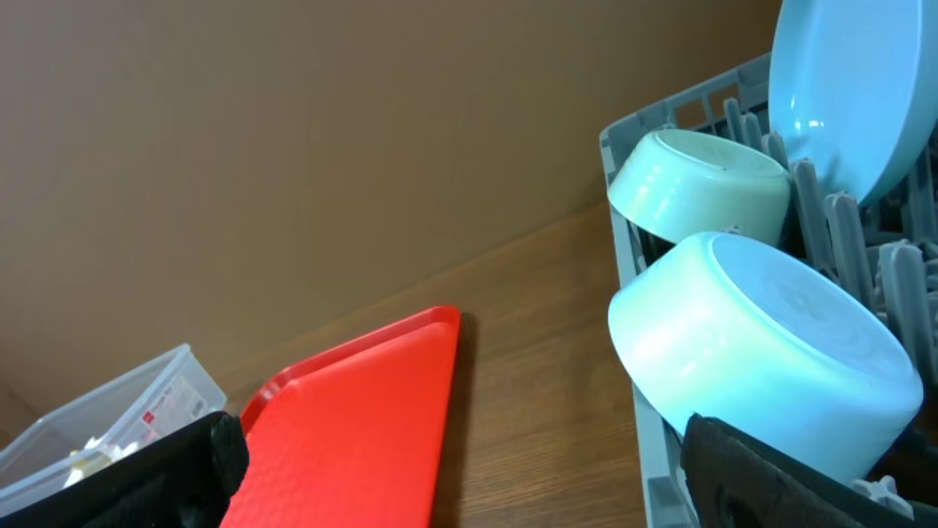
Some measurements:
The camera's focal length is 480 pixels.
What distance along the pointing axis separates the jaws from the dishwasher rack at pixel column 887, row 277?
11.2 centimeters
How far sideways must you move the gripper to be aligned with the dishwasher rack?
right 18.2 centimeters
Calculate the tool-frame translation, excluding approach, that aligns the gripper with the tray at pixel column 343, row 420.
left 12.2 centimeters / down 26.8 centimeters
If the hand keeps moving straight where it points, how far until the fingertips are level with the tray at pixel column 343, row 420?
29.2 centimeters
